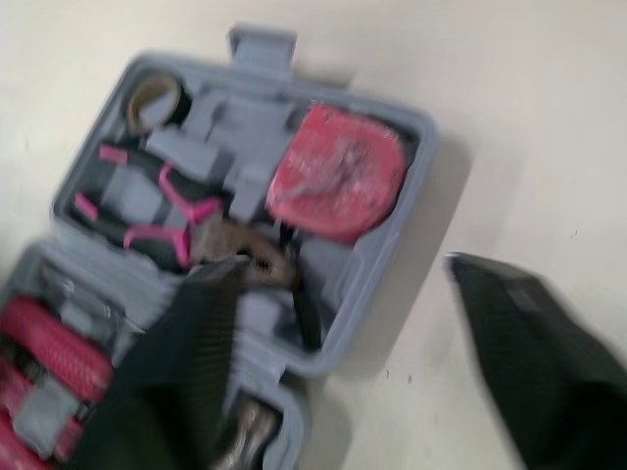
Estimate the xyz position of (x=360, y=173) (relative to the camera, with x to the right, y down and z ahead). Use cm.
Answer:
(1.9, -2.7, 16.6)

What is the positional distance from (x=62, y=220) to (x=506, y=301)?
0.782 ft

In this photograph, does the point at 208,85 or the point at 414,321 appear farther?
the point at 208,85

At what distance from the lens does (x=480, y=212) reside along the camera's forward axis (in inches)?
6.12

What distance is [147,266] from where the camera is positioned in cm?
19.9

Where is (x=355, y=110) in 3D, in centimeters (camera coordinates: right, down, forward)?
(1.9, -5.9, 17.7)

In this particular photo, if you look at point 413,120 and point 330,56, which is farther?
point 330,56

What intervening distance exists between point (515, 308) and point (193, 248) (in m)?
0.154

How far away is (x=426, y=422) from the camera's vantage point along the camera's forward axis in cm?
14.1

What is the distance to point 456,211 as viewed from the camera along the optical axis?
0.518 ft

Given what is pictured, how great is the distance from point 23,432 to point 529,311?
0.782ft

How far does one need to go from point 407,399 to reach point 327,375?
0.033 meters

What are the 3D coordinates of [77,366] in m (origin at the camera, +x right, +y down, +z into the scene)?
(-0.121, 0.067, 0.191)

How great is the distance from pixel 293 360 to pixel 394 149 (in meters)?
0.098

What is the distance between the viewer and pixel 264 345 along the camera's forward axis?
16.3cm

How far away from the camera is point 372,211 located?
0.158 meters

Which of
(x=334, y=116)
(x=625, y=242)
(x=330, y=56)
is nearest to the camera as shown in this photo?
(x=625, y=242)

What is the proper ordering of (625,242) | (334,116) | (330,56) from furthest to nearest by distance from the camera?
(330,56) > (334,116) > (625,242)

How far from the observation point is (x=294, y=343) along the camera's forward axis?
0.160m

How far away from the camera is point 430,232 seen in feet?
0.519

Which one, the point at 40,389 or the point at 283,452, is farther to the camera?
the point at 40,389

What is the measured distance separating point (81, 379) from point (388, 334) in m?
0.155

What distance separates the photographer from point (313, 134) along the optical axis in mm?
179
